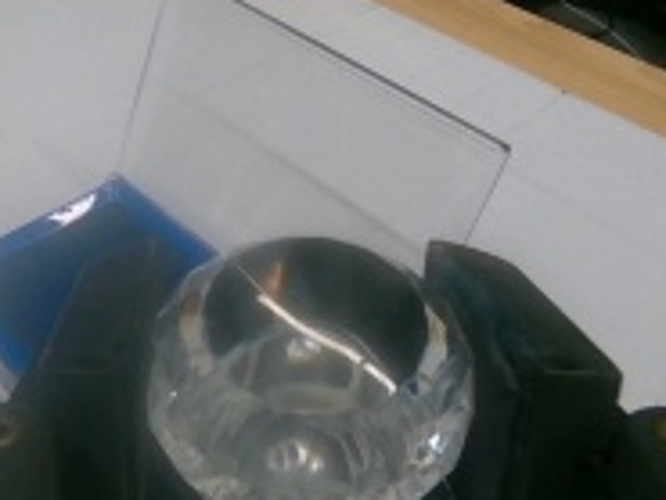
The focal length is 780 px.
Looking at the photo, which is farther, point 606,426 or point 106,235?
point 106,235

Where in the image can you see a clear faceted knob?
(304,368)

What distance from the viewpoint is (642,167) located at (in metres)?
0.38

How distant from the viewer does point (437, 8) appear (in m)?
0.51

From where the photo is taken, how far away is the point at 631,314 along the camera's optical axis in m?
0.31

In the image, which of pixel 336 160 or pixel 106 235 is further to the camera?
pixel 106 235

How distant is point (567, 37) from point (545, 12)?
1.53 metres

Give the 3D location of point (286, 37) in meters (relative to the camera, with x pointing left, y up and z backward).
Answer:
(0.016, 0.067, -0.252)

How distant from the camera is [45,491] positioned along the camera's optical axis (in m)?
0.06

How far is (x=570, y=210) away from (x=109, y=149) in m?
0.20

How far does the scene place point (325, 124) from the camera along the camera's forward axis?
0.25 m

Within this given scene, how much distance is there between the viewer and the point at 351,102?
9.60 inches

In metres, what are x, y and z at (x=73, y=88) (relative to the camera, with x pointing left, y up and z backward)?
(0.127, 0.079, -0.373)

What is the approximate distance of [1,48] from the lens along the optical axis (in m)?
0.39

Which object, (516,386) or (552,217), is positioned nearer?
(516,386)

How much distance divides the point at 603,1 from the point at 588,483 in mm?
2042

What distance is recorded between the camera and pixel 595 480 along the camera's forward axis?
79 millimetres

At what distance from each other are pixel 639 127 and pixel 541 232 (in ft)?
0.34
